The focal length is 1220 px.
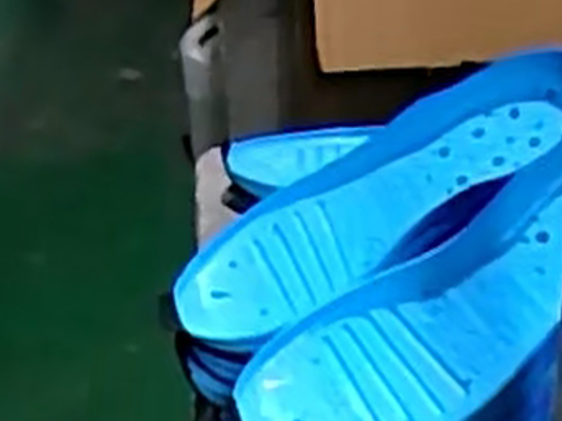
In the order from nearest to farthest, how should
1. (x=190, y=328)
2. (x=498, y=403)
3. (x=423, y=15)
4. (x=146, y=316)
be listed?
(x=498, y=403) < (x=190, y=328) < (x=423, y=15) < (x=146, y=316)

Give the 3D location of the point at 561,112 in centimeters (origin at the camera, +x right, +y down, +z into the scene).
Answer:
(14.8, -5.2, 68.3)

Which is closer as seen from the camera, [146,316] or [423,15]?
[423,15]

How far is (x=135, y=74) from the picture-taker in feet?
8.950

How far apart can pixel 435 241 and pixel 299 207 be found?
0.342 ft

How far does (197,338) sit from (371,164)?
0.142m

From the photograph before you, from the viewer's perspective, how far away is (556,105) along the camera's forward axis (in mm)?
684

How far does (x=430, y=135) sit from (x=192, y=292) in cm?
15.9

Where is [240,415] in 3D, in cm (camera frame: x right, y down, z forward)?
(-2.0, 10.1, 59.9)

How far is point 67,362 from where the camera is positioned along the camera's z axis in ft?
6.929

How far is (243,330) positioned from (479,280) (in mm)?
137

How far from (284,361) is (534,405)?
0.392 feet

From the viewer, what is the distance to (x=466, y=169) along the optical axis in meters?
0.685

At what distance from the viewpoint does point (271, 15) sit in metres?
1.931

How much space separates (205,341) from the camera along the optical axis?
67.4cm

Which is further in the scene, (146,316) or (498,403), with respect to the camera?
(146,316)

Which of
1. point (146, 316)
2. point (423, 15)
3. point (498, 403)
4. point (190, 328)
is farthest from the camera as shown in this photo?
point (146, 316)

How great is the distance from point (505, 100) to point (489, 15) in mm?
736

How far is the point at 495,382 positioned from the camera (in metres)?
0.579

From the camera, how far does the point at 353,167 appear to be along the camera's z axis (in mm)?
718

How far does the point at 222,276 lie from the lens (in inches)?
27.50

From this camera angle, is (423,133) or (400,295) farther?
(423,133)

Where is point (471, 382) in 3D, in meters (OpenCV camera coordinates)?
(0.088, 0.081, 0.587)
